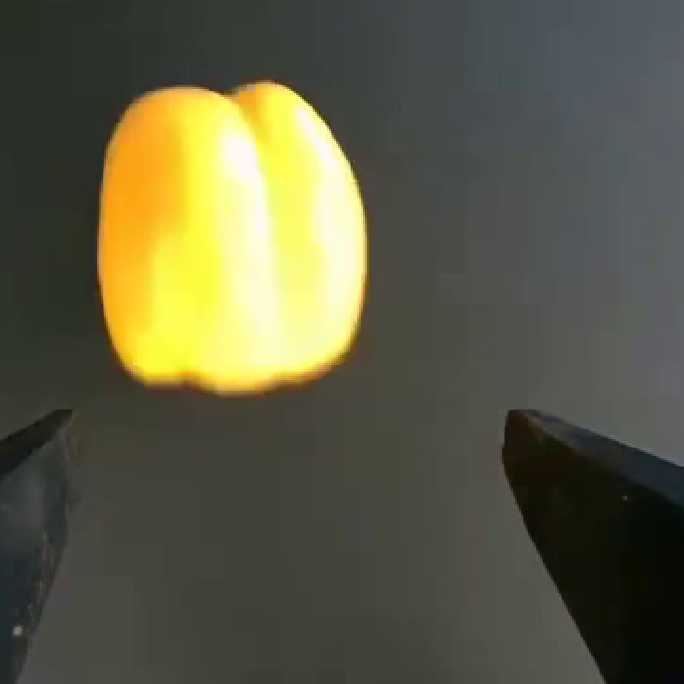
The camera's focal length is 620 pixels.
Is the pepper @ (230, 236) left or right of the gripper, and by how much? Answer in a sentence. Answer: The side offset from the fingertips to the pepper @ (230, 236) works out to 0.6 in to the left.
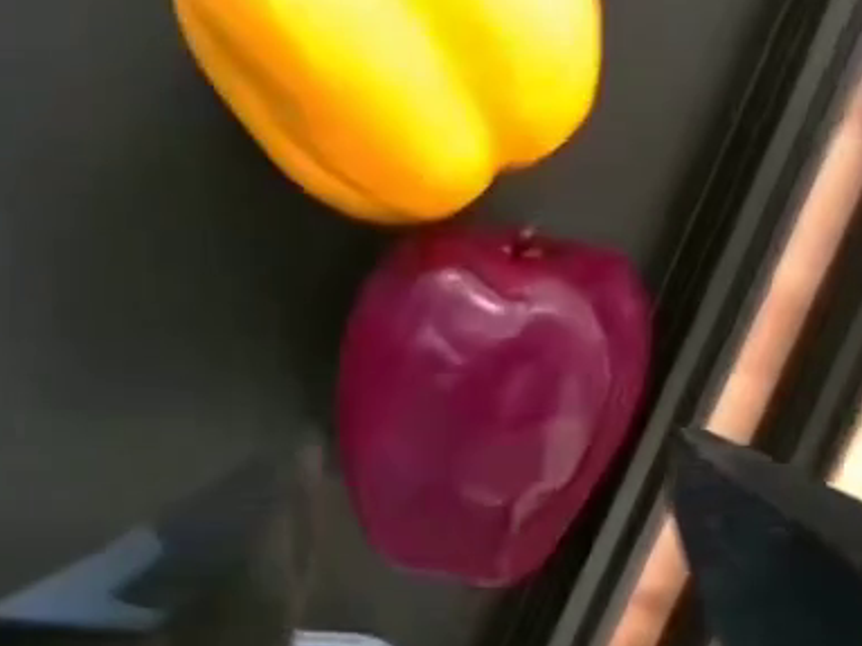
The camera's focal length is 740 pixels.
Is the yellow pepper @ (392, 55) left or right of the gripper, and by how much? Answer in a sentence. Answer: The side offset from the fingertips to the yellow pepper @ (392, 55) works out to 0.8 in to the left.
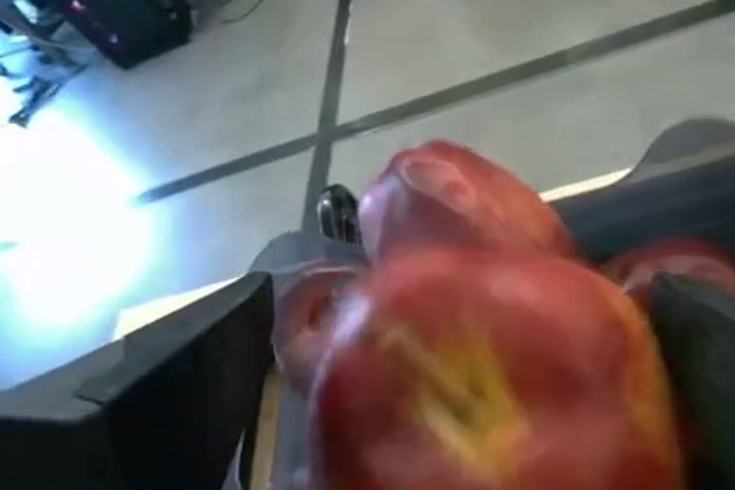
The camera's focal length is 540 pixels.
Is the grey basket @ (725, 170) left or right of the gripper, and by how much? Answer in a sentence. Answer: The side offset from the fingertips to the grey basket @ (725, 170) works out to 3.6 in to the right.
